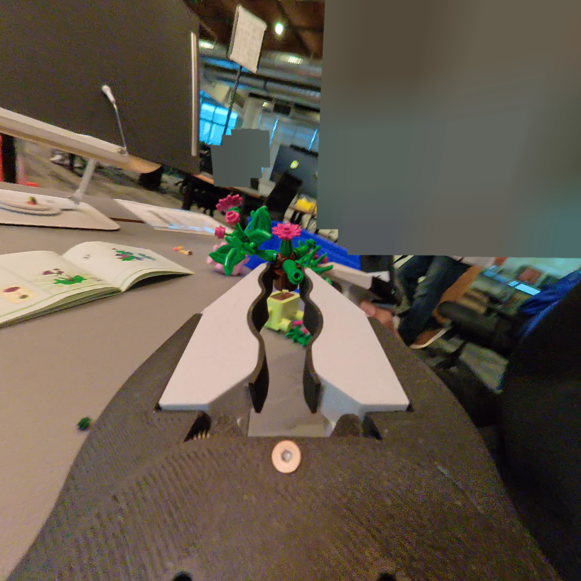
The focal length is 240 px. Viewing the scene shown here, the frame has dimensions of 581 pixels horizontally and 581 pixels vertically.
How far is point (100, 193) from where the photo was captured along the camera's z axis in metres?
2.978

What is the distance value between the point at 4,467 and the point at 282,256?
18.3cm

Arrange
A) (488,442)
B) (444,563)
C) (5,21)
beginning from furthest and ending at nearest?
(5,21) → (488,442) → (444,563)

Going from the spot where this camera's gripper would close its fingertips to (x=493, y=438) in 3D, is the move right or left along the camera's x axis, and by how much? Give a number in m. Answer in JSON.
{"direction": "right", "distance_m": 0.169}

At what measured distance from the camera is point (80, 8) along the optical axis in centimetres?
33.6

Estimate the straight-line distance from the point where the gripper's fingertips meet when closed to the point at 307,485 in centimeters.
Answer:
11.8

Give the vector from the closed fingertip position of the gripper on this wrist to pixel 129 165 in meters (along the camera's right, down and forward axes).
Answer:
(-0.267, -0.192, 0.252)

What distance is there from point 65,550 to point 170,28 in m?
0.652

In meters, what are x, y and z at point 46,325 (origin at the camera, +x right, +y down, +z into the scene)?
(-0.216, 0.031, 0.216)

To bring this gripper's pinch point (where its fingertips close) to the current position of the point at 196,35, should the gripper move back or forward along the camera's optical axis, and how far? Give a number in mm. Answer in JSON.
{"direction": "forward", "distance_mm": 309}

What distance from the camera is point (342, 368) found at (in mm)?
73

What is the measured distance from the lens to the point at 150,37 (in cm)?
40.1

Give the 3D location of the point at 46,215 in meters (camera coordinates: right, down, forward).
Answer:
(-0.403, -0.125, 0.402)

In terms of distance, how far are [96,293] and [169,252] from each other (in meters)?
0.209

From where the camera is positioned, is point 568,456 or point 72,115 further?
point 72,115

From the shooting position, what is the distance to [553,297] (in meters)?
1.297

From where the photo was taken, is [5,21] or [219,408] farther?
[5,21]

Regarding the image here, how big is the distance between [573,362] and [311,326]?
0.206m

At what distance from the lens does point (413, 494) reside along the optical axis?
0.045 m

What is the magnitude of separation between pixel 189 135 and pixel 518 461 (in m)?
0.628

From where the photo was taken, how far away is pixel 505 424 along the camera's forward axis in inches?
7.78

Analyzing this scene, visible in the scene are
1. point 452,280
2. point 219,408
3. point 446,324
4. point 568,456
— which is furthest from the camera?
point 446,324

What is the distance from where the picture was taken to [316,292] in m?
0.108

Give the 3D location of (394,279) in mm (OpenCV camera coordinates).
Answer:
(144, -15, 337)

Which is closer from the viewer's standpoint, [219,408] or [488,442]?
[219,408]

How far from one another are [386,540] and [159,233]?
0.600 m

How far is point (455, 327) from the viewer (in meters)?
1.758
